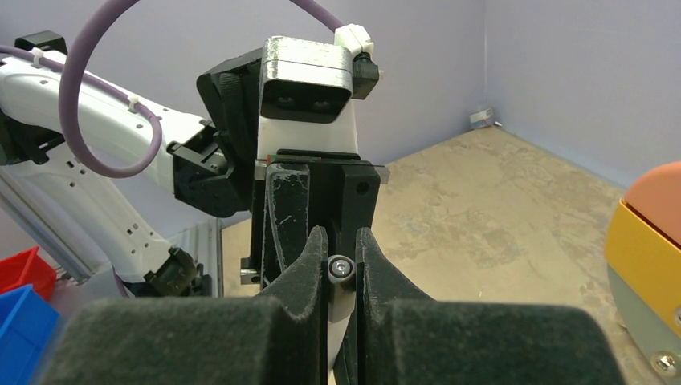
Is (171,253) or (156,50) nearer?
(171,253)

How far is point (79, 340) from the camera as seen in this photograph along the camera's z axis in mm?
32

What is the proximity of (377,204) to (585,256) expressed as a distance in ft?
1.21

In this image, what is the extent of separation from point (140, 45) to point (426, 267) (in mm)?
627

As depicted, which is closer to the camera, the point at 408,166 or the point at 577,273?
the point at 577,273

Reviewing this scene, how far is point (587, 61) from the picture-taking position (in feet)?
1.93

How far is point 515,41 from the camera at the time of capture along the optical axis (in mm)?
726

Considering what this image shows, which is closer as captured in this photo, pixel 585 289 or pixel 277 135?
pixel 277 135

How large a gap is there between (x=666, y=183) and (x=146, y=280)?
0.58 metres

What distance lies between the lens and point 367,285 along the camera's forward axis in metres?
0.08

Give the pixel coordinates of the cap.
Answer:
(341, 270)

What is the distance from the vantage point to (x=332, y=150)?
0.20 metres

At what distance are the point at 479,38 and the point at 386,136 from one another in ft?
1.03

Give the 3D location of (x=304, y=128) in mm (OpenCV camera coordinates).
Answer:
(-23, -37, 190)

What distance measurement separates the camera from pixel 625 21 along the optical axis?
0.51 meters

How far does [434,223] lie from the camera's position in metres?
0.64

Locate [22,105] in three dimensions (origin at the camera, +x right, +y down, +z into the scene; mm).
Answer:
(-292, -83, 308)

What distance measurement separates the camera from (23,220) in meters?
0.66
